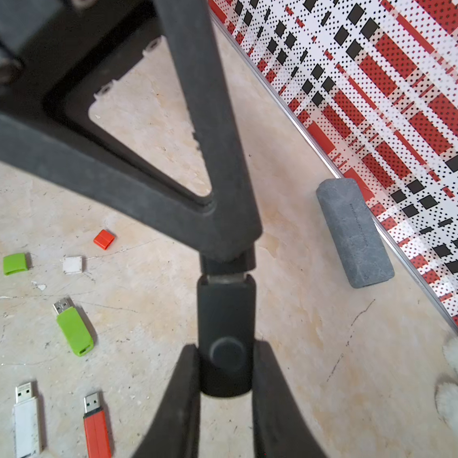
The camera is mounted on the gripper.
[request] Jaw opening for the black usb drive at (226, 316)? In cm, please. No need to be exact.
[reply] Close to 2 centimetres.
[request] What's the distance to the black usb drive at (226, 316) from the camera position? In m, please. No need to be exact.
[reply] Looks like 0.09 metres.
